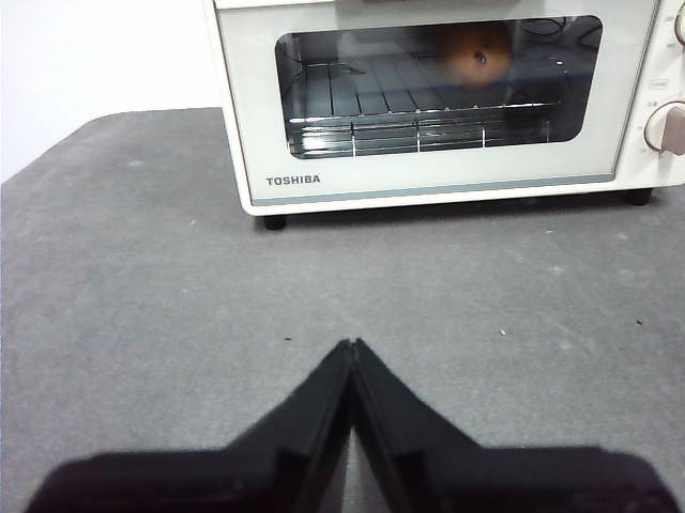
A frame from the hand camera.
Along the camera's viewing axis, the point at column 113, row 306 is 33.9 cm out.
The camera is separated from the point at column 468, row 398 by 25.7 cm.
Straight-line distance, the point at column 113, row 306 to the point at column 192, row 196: 17.0 cm.
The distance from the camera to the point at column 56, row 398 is 27.3 cm.
